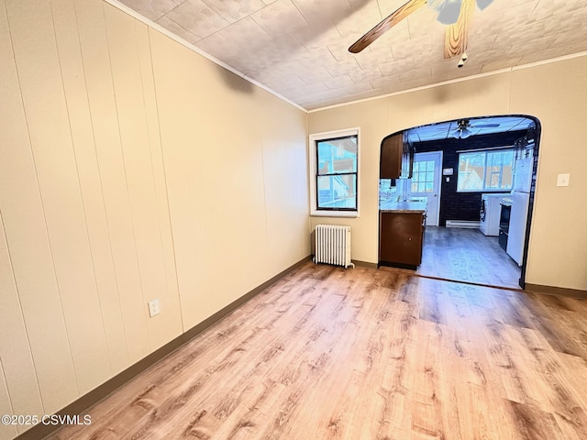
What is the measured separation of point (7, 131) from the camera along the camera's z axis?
1.15 meters

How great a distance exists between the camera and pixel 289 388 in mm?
1583

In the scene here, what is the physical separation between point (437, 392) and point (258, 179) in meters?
2.50

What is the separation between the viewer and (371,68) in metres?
2.50

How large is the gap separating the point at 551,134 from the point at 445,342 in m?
2.53

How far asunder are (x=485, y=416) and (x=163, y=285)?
7.53 ft

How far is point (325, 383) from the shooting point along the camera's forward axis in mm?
1611

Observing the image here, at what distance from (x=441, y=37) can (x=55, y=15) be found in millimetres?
2710

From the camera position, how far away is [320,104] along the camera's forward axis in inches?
142

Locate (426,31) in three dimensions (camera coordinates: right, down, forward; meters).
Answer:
(1.08, -1.54, 1.91)

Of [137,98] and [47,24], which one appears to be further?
[137,98]

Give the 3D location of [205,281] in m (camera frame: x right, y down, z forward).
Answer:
(-0.84, 0.59, 2.24)

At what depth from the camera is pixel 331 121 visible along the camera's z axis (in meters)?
3.73

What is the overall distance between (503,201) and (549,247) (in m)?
1.96

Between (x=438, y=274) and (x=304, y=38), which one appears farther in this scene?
(x=438, y=274)

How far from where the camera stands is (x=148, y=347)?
1.80 metres

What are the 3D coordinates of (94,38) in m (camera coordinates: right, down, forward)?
(-1.23, -1.12, 1.45)

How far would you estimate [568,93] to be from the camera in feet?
7.91

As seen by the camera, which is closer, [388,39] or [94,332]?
[94,332]

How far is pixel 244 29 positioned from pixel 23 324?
7.71 ft

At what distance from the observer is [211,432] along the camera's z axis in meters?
1.31

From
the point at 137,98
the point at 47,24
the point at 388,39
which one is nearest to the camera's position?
the point at 47,24

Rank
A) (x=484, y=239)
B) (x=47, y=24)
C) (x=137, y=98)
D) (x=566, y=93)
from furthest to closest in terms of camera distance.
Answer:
(x=484, y=239) → (x=566, y=93) → (x=137, y=98) → (x=47, y=24)
